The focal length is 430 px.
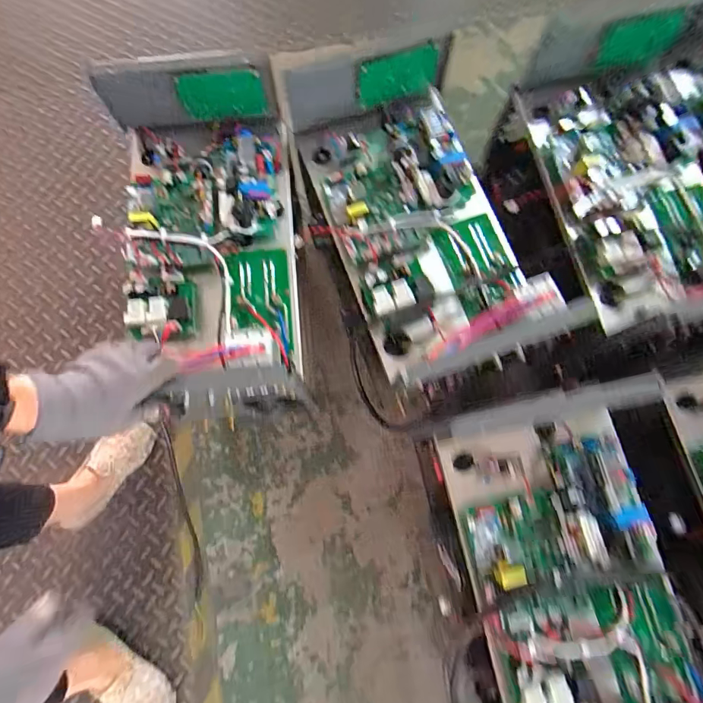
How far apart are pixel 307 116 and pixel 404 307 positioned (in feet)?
1.177

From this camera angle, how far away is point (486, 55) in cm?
113.9

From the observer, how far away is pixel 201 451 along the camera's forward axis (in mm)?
900

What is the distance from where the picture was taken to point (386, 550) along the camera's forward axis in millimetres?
846

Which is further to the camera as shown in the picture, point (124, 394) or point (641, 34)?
point (641, 34)

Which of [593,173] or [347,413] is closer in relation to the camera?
[593,173]

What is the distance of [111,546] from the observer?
0.847 meters

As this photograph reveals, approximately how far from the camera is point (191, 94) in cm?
62.0

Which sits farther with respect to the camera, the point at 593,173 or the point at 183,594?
the point at 183,594

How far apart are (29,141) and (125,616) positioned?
109.0cm

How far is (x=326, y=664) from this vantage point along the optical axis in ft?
2.643

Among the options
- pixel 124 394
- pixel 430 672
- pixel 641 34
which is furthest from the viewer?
pixel 430 672

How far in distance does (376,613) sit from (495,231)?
0.734 m

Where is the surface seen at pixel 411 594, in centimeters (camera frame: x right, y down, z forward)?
(11.7, 47.3, 82.9)

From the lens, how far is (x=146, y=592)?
0.835 m

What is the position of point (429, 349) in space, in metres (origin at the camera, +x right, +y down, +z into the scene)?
(0.109, -0.003, 0.597)

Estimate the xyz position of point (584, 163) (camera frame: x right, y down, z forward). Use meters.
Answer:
(0.339, -0.273, 0.619)

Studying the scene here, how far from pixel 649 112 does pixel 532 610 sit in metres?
0.700

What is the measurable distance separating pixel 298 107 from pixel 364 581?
857mm

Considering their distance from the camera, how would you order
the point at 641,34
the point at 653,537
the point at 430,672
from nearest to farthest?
the point at 653,537, the point at 641,34, the point at 430,672

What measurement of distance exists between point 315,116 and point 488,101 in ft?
1.895

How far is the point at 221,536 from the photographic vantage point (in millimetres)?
859

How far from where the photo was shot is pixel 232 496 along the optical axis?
877 mm
